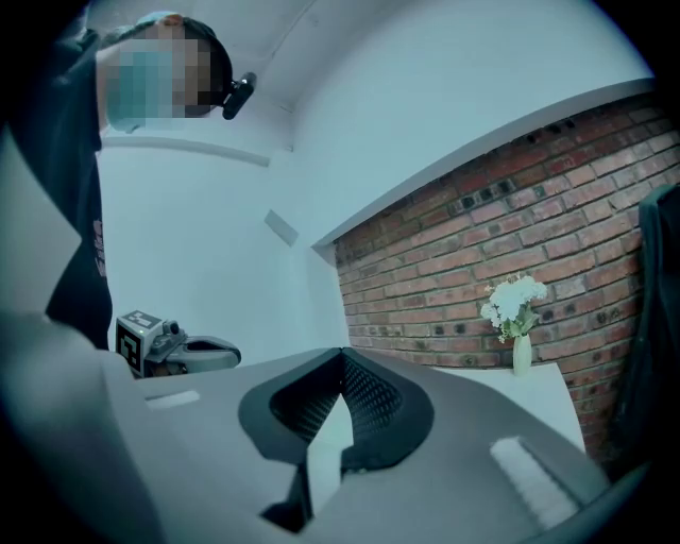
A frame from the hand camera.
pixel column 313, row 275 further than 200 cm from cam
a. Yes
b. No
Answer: b
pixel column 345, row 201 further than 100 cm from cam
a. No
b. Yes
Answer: a
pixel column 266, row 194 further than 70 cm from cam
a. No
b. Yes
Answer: b
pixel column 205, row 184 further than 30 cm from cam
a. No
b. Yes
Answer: b
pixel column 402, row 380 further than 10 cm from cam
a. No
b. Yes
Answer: a
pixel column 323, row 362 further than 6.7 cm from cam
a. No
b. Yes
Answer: b
